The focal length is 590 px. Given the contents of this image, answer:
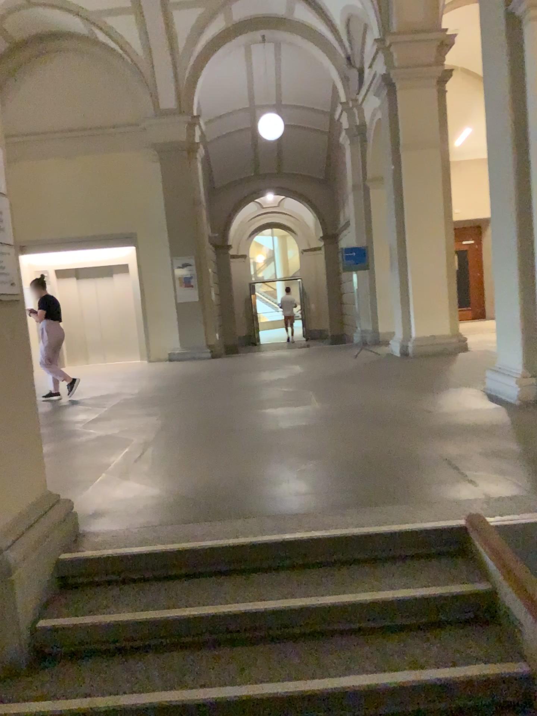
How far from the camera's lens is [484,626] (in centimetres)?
227

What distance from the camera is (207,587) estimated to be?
98.0 inches

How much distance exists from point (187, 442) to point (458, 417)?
213cm

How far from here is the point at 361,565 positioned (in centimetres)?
258

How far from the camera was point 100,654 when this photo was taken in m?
2.32

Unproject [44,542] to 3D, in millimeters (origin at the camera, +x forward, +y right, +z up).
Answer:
(2521, -953, -791)

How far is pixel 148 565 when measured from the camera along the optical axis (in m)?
2.60

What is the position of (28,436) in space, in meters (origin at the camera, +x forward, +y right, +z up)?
(2.64, -1.07, -0.36)

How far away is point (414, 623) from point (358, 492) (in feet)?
2.96

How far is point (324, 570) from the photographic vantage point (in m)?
2.56

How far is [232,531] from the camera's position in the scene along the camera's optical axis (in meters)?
2.77

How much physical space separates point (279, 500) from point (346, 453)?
0.95 m

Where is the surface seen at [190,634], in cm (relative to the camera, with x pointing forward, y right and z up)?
(236, -31, -111)

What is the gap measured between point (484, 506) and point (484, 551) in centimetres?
53

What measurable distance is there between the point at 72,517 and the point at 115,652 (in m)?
0.74

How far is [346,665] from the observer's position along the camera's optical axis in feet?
6.99

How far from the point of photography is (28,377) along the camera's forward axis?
2.71 m
